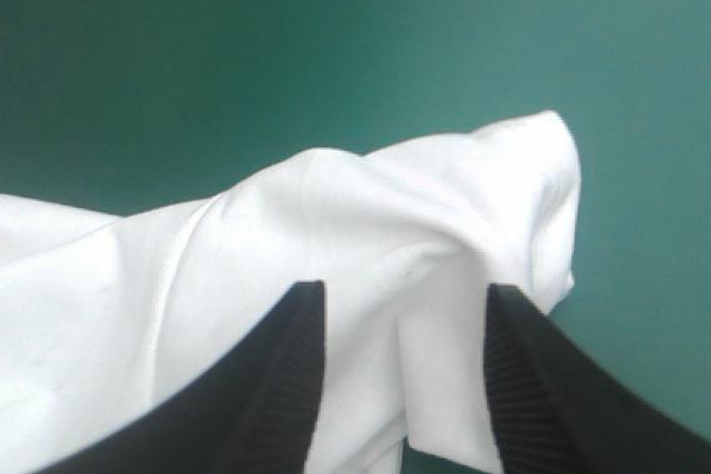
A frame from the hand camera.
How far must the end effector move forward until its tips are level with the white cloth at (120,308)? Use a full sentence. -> The forward distance from the fingertips along the tool axis to the white cloth at (120,308) is 7.7 cm.
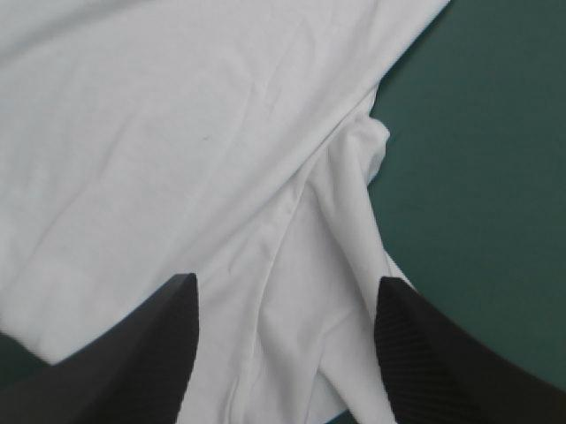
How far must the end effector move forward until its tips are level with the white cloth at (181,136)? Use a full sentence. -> The forward distance from the fingertips along the tool axis to the white cloth at (181,136) is 20.1 cm.
